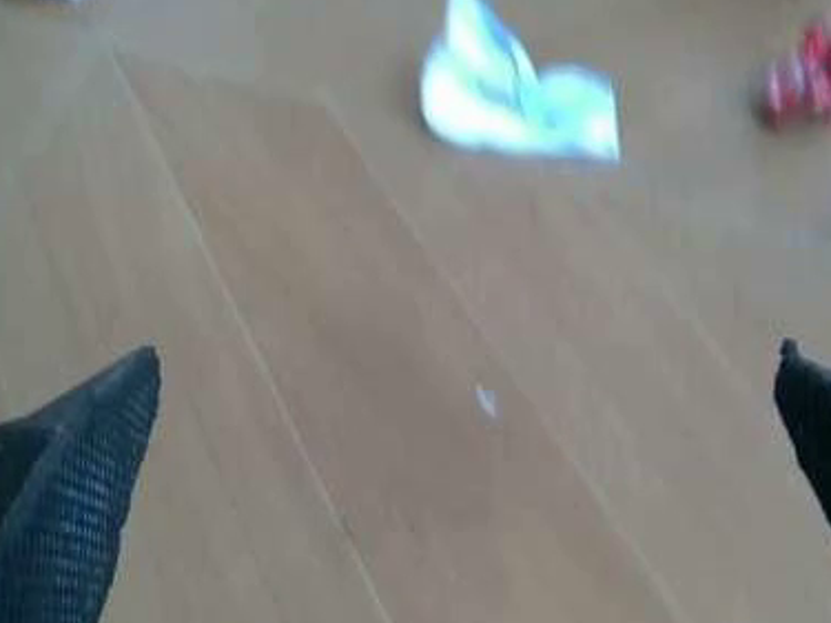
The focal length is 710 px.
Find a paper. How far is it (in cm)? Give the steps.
Position in the image: (488, 100)
Opposite edges: (427, 52), (615, 111)
Size in pixels = √((615 − 427)² + (111 − 52)²) = 197 px
Real size ≈ 16.2 cm
Depth = focal length × real size / size in pixels = 710 × 16.2 / 197 = 58.4 cm
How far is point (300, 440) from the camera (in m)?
0.426
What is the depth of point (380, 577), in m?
0.385
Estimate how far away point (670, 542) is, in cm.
41.1
